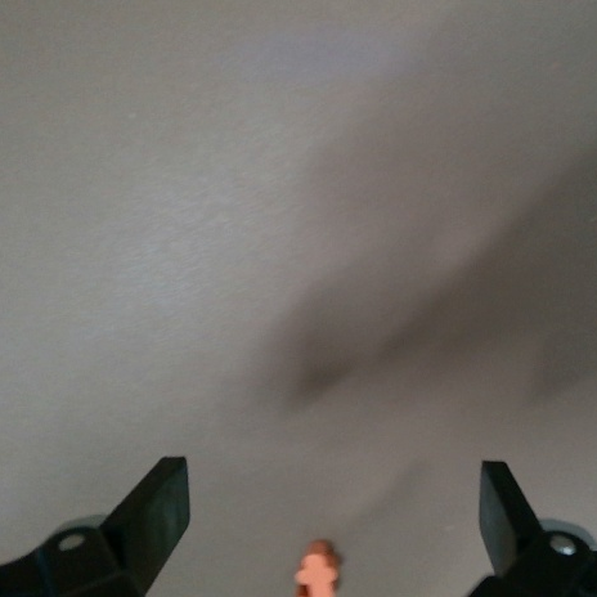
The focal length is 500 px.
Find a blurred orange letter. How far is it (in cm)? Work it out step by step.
Location: (318, 571)
Opposite edges: (297, 568), (340, 568)
Apparent size = 340 − 297 = 43 px
Physical size ≈ 1.8 cm
Distance from the camera = focal length × physical size / apparent size = 500 × 1.8 / 43 = 20.9 cm
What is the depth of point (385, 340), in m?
0.20
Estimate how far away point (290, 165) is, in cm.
18.2
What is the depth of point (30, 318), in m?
0.20
